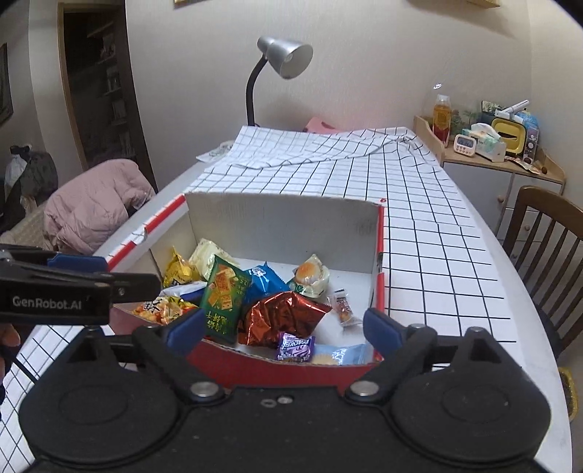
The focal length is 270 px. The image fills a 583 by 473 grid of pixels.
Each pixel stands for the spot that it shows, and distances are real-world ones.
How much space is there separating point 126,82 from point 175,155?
181.7cm

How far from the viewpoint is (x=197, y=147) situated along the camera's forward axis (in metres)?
1.16

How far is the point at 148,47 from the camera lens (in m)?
0.88

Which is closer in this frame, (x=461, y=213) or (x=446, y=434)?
(x=446, y=434)

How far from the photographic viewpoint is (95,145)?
2652 millimetres

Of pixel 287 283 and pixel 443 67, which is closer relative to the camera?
pixel 287 283

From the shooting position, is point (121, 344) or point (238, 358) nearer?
point (121, 344)

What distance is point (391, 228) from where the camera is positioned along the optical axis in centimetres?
45.3

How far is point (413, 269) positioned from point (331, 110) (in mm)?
845

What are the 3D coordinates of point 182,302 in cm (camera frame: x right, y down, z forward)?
(-11.1, 5.9, 26.9)

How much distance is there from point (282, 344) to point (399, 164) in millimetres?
658

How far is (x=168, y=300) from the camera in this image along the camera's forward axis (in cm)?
25.7

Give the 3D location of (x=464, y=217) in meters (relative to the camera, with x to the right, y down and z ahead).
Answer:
(0.361, -0.061, 0.462)

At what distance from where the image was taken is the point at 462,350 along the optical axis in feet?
0.23

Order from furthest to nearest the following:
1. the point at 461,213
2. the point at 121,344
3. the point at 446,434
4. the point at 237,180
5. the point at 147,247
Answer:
the point at 237,180
the point at 461,213
the point at 147,247
the point at 121,344
the point at 446,434

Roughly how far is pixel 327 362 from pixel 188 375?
191 mm

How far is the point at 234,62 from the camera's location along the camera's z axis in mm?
910

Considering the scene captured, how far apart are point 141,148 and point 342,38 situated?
241.7 centimetres

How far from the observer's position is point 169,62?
923 millimetres

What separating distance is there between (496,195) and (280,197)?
0.81m

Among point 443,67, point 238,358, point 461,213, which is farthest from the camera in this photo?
point 443,67

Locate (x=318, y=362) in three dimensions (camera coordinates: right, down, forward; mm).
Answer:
(29, 105, 229)

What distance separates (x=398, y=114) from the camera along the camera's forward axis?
3.037ft
